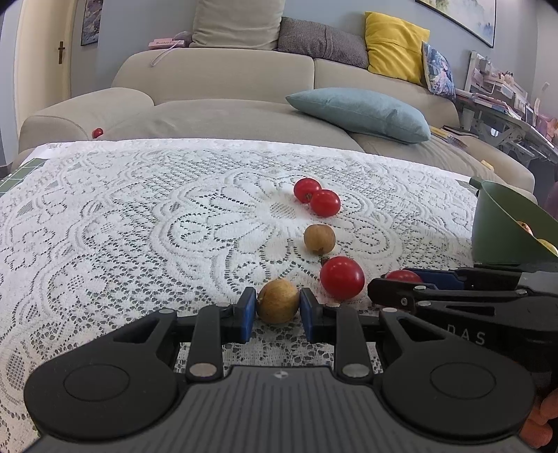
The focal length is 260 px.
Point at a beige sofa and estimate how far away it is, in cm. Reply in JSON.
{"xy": [216, 91], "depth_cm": 102.8}
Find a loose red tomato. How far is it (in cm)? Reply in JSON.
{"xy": [342, 277], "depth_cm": 16.8}
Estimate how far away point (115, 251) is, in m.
0.189
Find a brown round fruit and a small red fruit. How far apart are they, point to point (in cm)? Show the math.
Brown round fruit: pixel (278, 306), depth ≈ 13.9 cm
Small red fruit: pixel (97, 132), depth ≈ 54.7 cm
Gap across the image ≈ 59.3 cm
Depth gap = 54.7 - 13.9 = 40.8 cm
Total distance = √(gap across the image² + depth gap²) = √(59.3² + 40.8²) = 72.0 cm
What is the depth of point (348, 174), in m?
0.404
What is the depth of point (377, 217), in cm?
29.2
